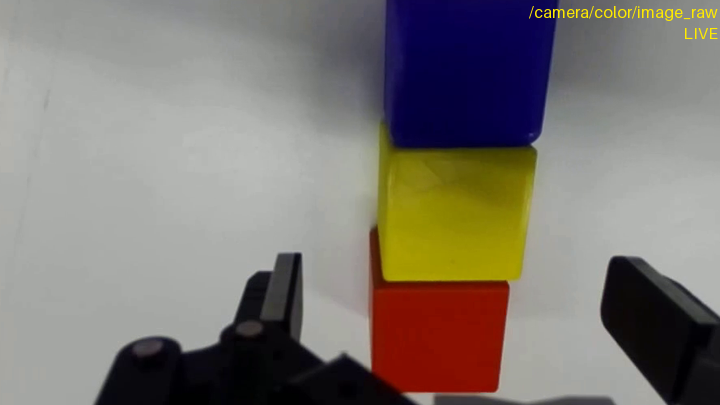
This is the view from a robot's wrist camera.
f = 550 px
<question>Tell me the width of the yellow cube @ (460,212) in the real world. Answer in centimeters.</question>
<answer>5.2</answer>
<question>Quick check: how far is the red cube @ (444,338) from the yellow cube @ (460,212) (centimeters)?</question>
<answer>5.2</answer>
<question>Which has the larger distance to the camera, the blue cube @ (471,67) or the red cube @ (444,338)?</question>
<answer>red cube</answer>
